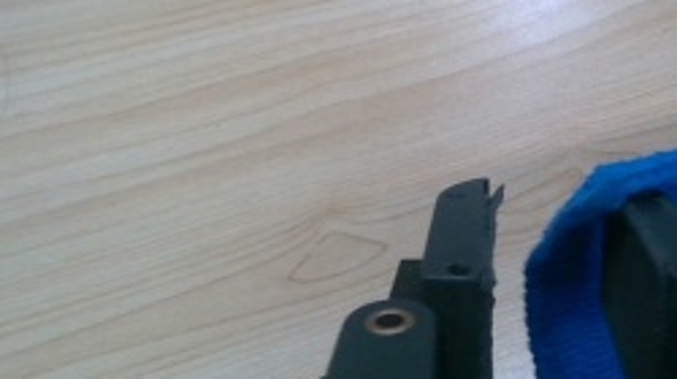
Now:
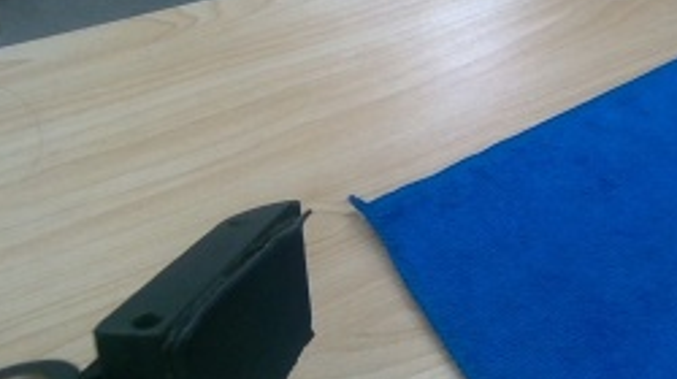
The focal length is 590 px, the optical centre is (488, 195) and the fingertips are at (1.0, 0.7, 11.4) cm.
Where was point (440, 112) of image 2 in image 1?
[508, 105]
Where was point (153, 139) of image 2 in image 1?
[143, 108]
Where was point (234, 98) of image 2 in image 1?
[250, 61]
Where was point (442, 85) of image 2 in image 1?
[515, 67]
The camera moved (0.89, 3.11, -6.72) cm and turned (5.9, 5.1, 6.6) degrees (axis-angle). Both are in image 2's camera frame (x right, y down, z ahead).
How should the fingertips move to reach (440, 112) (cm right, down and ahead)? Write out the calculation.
In image 1: (508, 105)
Lens distortion: small
Corrected for the turn = (508, 105) rotated by (-5.9, -5.1, -6.6) degrees = (449, 168)
Disparity in y = 168 − 112 = 56 px
Pixels from centre = 168 − 195 = -27 px
Depth = (focal length × move down − pixels from centre × move ahead) ÷ disparity = (590 × 3.11 − (-27) × (-6.72)) ÷ 56 = (1834.9 − 181.44) ÷ 56 = 1653.46 ÷ 56 = 29.5 cm
Right of the camera = (x − centre x) × depth ÷ focal length = (440 − 488) × 29.5 ÷ 590 = -2.4 cm
Down from the camera = (y − centre y) × depth ÷ focal length = (112 − 195) × 29.5 ÷ 590 = -4.2 cm
From the fingertips = (right, down, depth) − fingertips = (-2.4, -4.2, 29.5) − (1.0, 0.7, 11.4) = (-3.4, -4.9, 18.1) cm
Between the fingers? no
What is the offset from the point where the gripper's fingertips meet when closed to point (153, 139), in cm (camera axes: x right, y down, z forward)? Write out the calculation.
In image 1: (143, 108)
Lens distortion: small
Corrected for the turn = (143, 108) rotated by (-5.9, -5.1, -6.6) degrees = (66, 211)
Disparity in x = 66 − 153 = -87 px
Pixels from centre = 66 − 488 = -422 px
Depth = (focal length × move right − pixels from centre × move ahead) ÷ disparity = (590 × 0.89 − (-422) × (-6.72)) ÷ (-87) = (525.1 − 2835.84) ÷ (-87) = -2310.74 ÷ (-87) = 26.6 cm
Right of the camera ≈ -15.2 cm
Down from the camera ≈ -2.6 cm
From the fingertips = (right, down, depth) − fingertips = (-15.2, -2.6, 26.6) − (1.0, 0.7, 11.4) = (-16.2, -3.3, 15.2) cm
Between the fingers? no
